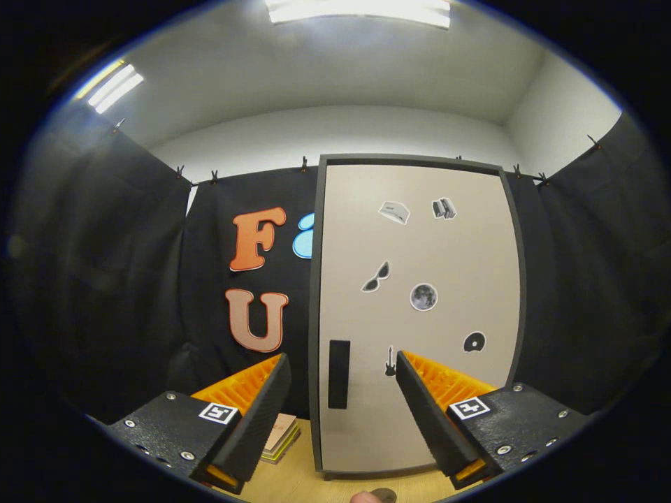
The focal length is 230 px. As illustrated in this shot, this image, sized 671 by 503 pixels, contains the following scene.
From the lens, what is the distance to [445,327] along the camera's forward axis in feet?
0.975

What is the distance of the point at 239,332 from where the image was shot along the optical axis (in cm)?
83.8

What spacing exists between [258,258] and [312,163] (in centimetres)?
62.6

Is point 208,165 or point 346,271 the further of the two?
point 208,165

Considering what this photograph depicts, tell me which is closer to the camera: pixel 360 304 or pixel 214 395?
pixel 214 395

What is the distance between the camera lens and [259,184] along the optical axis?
1.096m

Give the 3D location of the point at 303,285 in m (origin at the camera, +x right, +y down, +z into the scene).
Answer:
(-0.122, 0.148, 0.862)

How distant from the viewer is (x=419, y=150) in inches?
55.08

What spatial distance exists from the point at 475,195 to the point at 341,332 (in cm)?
35.4

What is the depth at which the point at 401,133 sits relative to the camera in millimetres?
1470

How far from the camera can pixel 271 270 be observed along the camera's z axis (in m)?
0.906

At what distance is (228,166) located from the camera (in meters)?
1.528

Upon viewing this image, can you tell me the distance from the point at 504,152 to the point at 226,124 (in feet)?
8.559

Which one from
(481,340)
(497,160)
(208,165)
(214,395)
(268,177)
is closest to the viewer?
(214,395)

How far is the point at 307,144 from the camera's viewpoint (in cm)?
149.5

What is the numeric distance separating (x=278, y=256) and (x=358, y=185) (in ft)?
2.069

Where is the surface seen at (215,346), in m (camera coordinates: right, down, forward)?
(-0.541, 0.480, 0.837)

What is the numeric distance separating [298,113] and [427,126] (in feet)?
3.619

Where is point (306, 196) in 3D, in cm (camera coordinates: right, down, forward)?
(-13.3, -28.7, 101.0)

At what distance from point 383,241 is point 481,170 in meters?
0.276

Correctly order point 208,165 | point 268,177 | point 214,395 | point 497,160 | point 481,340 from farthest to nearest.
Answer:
point 208,165
point 497,160
point 268,177
point 481,340
point 214,395

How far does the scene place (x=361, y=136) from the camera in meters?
1.476

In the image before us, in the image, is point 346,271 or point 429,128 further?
point 429,128
